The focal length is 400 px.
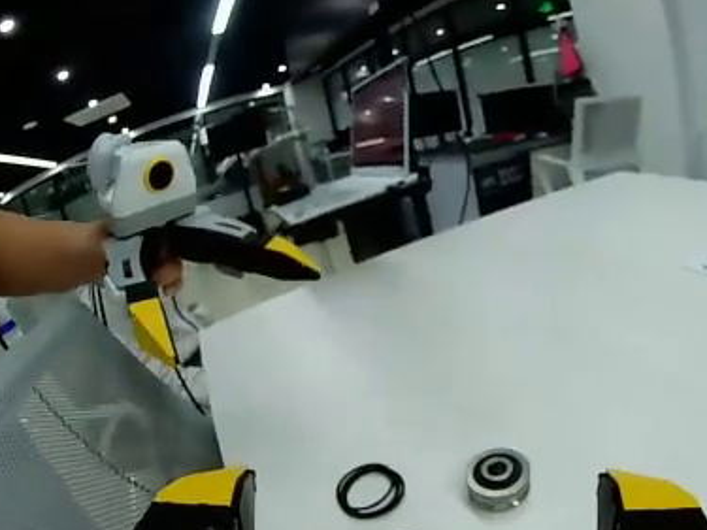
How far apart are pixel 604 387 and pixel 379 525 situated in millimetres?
207

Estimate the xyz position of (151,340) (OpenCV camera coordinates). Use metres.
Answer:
(-0.131, 0.046, 0.229)

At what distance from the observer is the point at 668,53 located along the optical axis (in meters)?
1.37

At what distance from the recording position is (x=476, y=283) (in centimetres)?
51.2

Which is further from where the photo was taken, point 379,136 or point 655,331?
point 379,136

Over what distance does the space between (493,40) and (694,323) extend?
385.4 cm

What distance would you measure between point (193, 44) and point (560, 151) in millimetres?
3602

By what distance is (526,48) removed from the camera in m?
2.99

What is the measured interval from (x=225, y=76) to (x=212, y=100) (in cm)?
53.0

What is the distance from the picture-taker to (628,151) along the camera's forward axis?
1.57 metres

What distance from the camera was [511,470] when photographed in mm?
206

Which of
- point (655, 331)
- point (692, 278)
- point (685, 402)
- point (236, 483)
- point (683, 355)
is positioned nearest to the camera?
point (236, 483)

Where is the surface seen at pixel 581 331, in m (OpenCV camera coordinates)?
(0.225, 0.066, 0.346)

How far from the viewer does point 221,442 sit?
0.33 metres

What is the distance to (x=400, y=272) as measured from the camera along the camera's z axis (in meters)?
0.61

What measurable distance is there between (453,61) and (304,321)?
4.09 m

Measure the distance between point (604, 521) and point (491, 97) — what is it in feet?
11.77

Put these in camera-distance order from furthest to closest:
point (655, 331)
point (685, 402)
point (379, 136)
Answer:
point (379, 136), point (655, 331), point (685, 402)

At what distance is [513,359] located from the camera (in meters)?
0.34

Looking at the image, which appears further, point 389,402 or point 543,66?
point 543,66

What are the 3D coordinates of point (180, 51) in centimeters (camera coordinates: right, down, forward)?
(-189.6, -217.4, 344.9)

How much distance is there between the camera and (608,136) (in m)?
1.52

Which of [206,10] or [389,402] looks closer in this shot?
[389,402]
